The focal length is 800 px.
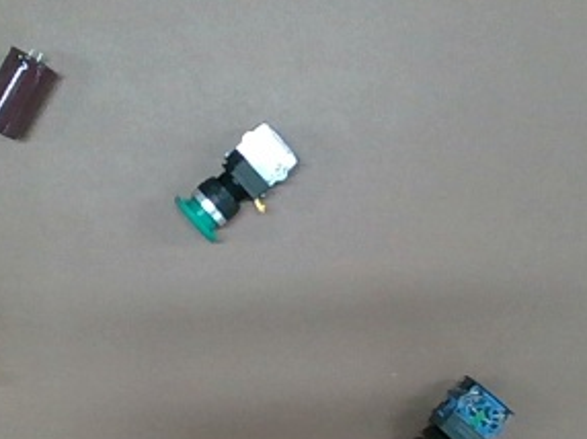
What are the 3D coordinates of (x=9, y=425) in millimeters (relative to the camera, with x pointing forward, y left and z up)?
(533, 200, -144)

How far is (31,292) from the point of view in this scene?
52.9cm

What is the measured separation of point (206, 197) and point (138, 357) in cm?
12.4

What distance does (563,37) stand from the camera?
21.09 inches

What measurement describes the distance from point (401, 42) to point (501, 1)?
0.068 metres

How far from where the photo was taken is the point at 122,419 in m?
0.536

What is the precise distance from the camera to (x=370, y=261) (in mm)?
538

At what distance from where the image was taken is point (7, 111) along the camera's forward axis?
0.497 m

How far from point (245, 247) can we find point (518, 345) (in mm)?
197

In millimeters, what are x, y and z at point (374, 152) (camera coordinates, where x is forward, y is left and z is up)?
(534, -52, 42)

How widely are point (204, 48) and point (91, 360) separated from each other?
221 mm

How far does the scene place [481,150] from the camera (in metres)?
0.537

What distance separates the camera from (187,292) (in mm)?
533

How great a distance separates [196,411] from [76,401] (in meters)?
0.083

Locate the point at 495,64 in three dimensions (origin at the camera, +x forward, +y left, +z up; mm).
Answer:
(535, -128, 97)

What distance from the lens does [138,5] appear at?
522 mm

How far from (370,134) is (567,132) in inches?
5.04

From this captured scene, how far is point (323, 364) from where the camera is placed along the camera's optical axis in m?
0.540
